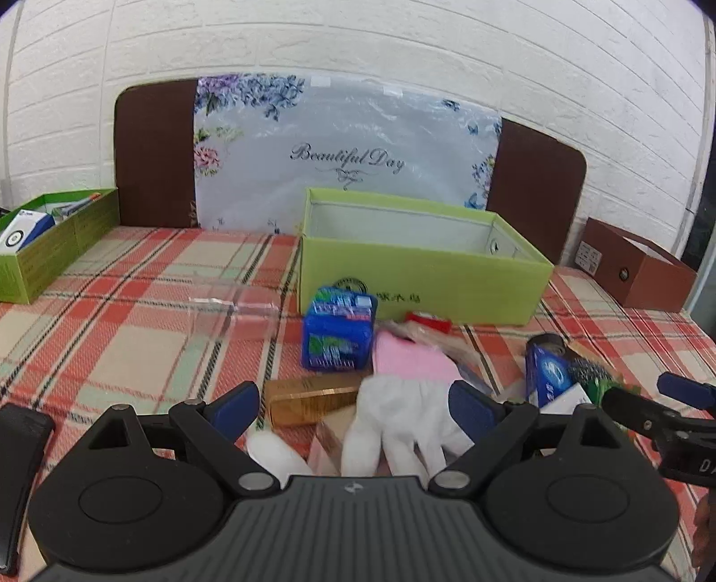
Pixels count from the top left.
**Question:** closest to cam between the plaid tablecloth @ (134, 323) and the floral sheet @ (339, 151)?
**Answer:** The plaid tablecloth

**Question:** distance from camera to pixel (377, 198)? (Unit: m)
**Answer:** About 0.420 m

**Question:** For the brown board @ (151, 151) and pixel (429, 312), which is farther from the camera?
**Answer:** The brown board @ (151, 151)

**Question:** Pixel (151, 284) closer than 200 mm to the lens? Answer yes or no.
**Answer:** No

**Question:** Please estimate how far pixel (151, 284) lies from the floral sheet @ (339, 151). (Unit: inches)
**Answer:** About 12.5 in

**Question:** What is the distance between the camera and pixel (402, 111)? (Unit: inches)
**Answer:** About 17.0 in

